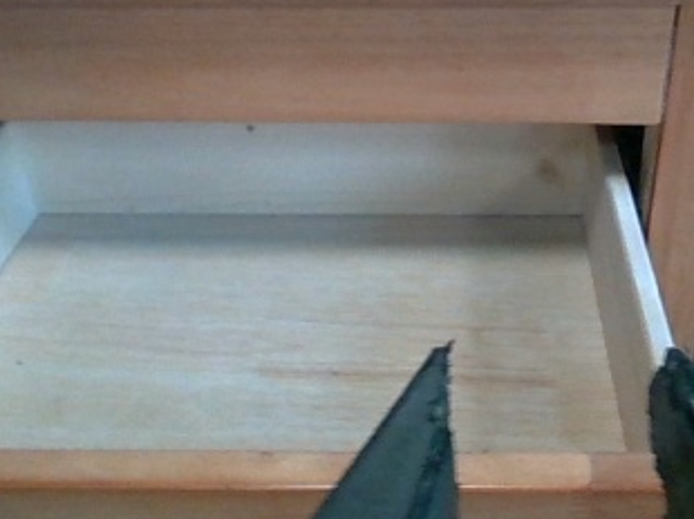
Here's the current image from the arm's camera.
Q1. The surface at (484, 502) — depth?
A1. Close to 26.0 cm.

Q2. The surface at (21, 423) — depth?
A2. Close to 43.8 cm.

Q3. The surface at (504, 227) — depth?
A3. Close to 52.6 cm.

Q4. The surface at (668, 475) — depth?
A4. Close to 9.0 cm.

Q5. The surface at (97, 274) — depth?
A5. Close to 52.0 cm.

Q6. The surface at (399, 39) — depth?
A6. Close to 38.8 cm.

